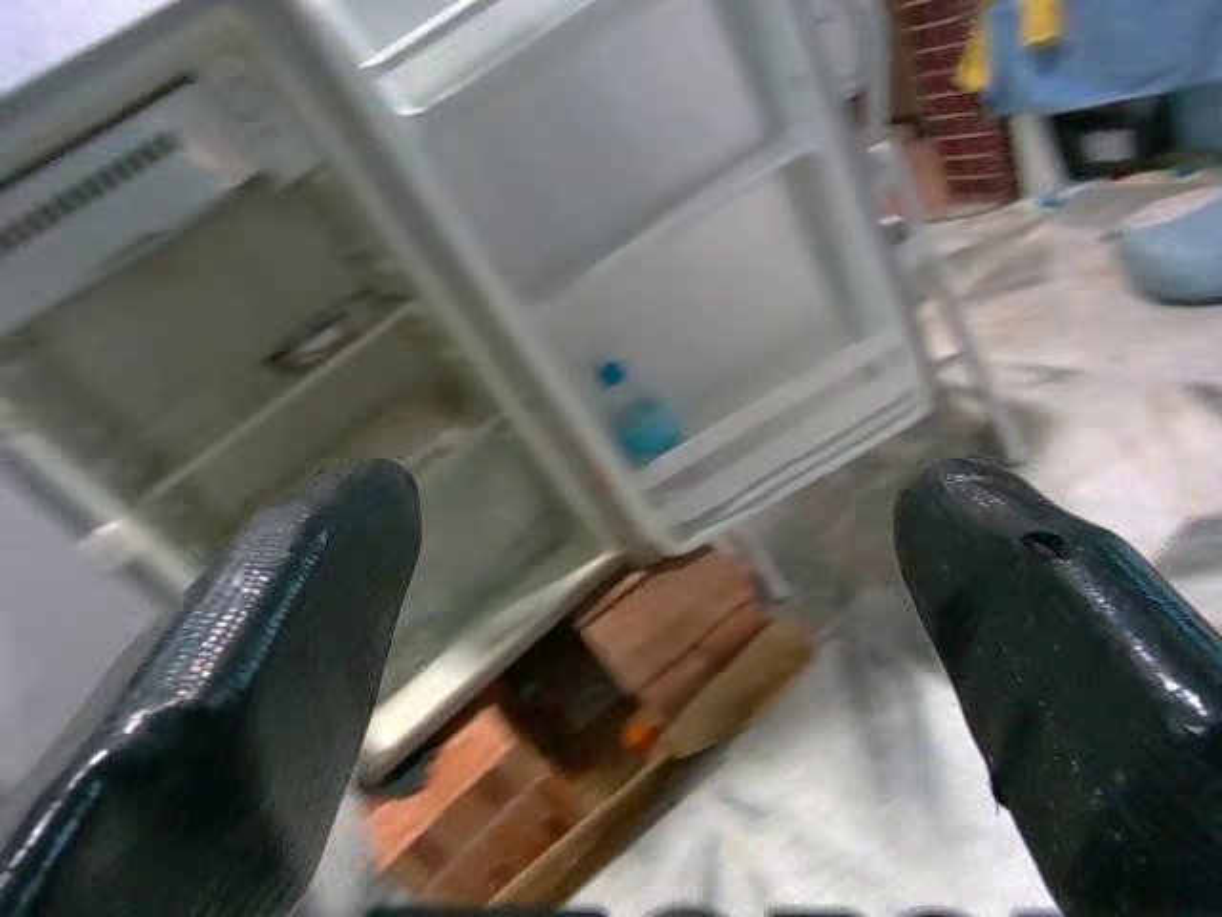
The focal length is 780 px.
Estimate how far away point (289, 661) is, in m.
0.066
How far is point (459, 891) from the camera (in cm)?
94.8
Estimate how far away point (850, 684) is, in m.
0.995
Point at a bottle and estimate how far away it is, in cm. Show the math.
Position in the image: (646, 425)
Endpoints: (607, 364), (662, 453)
Apparent size = sqrt((662 - 607)^2 + (453 - 364)^2) = 105 px
Physical size: about 11.7 cm
Depth = focal length * physical size / apparent size = 780 * 11.7 / 105 = 86.9 cm
